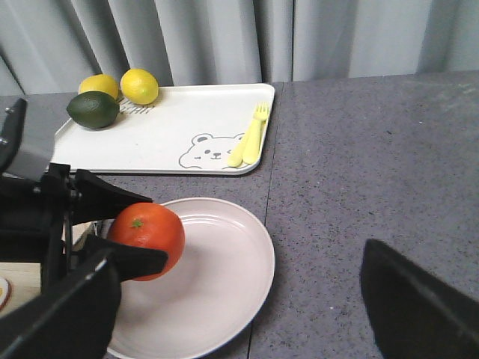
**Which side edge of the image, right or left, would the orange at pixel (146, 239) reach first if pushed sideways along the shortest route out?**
left

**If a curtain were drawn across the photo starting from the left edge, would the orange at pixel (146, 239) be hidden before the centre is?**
yes

